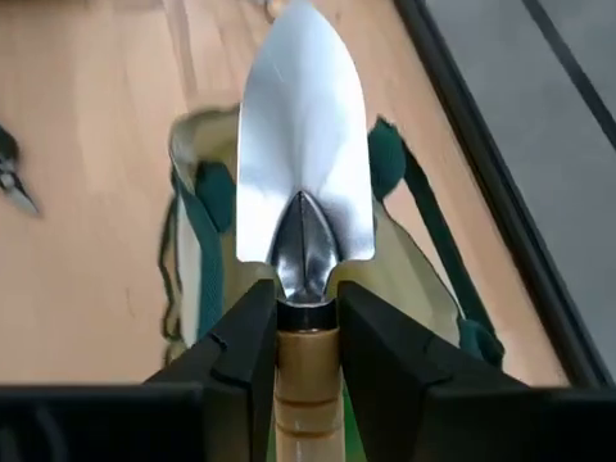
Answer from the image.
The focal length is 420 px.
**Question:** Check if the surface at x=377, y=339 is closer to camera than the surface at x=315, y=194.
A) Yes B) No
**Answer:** A) Yes

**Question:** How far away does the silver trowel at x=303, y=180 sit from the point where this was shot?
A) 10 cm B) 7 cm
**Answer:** A) 10 cm

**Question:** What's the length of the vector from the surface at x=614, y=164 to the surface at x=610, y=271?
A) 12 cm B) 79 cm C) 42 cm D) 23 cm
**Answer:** C) 42 cm

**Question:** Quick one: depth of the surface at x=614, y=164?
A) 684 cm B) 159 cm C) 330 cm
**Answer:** B) 159 cm

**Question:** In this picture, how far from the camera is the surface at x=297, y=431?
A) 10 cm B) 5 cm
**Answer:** A) 10 cm

